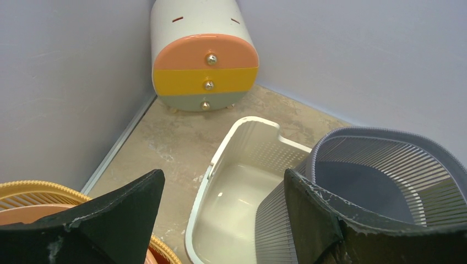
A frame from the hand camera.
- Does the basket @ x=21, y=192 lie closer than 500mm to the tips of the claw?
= yes
